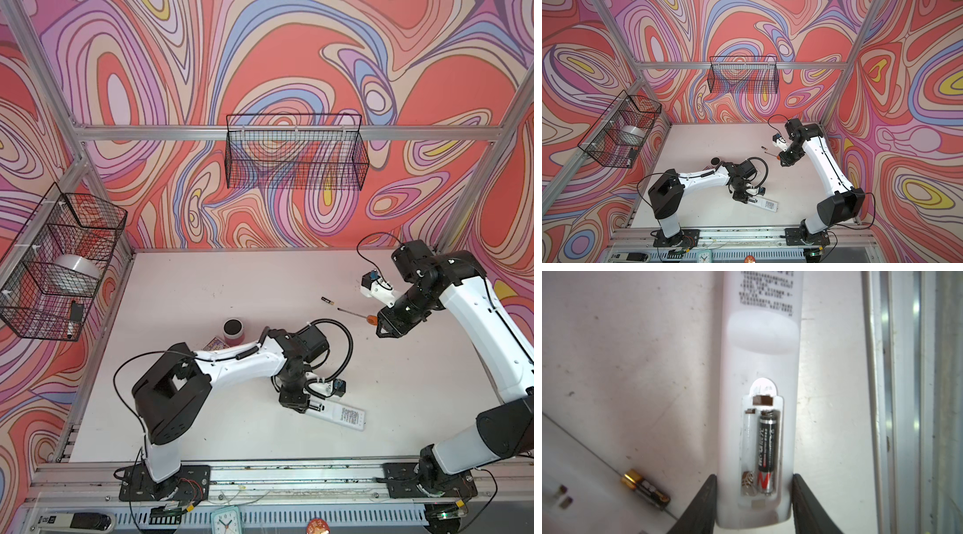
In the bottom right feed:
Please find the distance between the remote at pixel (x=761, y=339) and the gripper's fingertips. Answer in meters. Approximately 0.084 meters.
